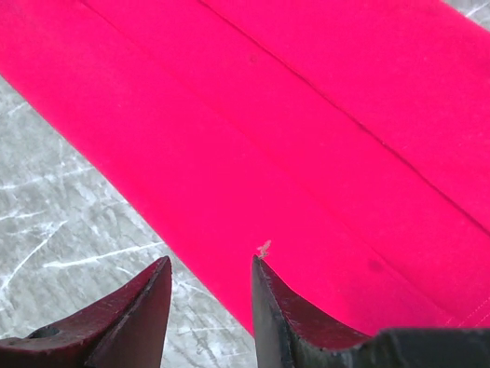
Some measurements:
(1) Would the gripper have to move left or right to meet the crimson cloth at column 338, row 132?
Solution: right
(2) How far ahead of the fingertips, along the gripper's axis, is the crimson cloth (centimeters)? Just the number.
Solution: 13.0
